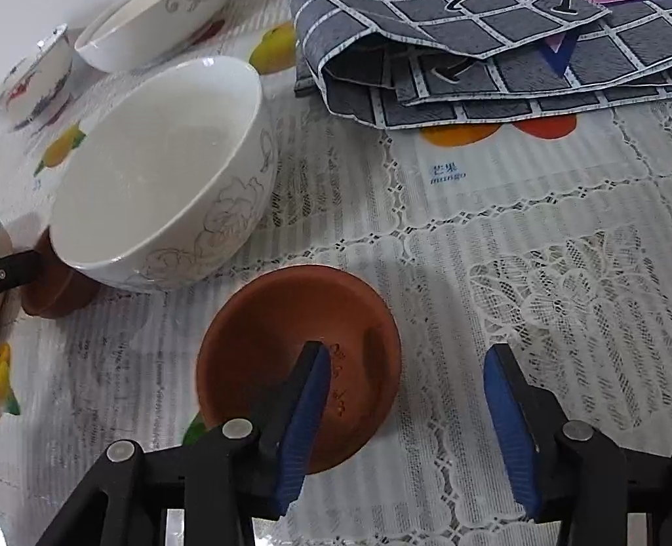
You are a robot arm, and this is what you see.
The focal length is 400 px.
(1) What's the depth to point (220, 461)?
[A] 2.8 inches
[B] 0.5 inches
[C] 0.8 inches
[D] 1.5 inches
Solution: [A]
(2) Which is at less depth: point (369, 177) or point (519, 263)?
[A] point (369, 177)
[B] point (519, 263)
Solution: [B]
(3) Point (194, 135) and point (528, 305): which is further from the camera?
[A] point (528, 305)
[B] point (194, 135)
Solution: [B]
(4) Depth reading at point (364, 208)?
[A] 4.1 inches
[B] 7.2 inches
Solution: [B]
